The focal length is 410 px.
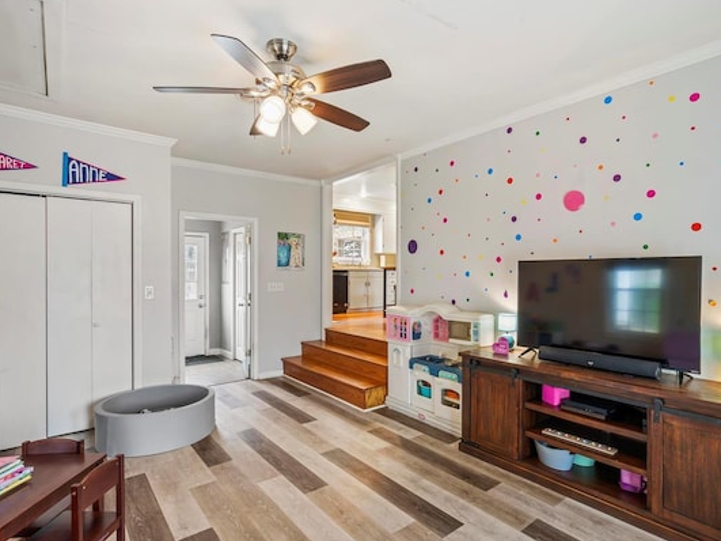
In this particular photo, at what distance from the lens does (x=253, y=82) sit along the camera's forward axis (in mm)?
3001

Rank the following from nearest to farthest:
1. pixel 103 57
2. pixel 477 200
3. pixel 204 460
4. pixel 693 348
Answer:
pixel 693 348
pixel 103 57
pixel 204 460
pixel 477 200

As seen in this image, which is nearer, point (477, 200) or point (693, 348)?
point (693, 348)

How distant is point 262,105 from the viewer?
2.23 metres

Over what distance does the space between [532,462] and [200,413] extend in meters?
2.68

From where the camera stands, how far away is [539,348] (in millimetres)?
2877

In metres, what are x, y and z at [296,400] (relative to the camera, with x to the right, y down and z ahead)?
(-0.70, 1.45, 4.57)

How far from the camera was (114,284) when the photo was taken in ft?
12.9

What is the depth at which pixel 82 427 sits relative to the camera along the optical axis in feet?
12.4

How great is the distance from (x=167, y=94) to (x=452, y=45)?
215 centimetres

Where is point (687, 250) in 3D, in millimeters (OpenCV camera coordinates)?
(2070, -124, 2446)

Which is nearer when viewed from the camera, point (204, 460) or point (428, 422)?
point (204, 460)

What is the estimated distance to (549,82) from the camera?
9.31 ft

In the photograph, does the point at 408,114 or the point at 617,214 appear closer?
the point at 617,214

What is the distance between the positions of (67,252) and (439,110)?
3457 mm

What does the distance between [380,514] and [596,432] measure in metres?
1.54

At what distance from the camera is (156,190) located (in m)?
4.17

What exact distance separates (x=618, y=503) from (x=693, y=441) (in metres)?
0.60

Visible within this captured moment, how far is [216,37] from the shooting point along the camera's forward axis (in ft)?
5.81

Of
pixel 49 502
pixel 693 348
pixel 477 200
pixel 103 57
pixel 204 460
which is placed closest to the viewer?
pixel 49 502

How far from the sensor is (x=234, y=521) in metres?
2.39

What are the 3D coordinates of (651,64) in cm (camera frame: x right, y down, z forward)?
(191, -135, 257)

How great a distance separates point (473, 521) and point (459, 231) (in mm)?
2480
